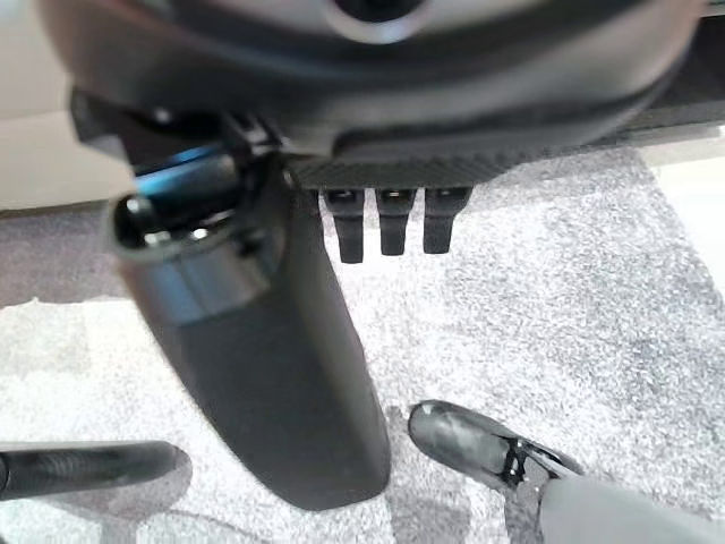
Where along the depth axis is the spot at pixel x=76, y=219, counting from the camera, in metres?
Approx. 0.553 metres.
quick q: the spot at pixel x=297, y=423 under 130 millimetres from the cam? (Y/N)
Y.
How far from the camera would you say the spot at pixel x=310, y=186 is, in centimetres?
Approx. 7.7 centimetres.
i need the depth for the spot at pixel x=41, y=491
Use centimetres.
Approx. 28.1 centimetres.
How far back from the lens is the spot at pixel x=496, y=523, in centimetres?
Approx. 37.5 centimetres.
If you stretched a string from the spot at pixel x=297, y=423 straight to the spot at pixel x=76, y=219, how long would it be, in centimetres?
Approx. 66.3 centimetres.
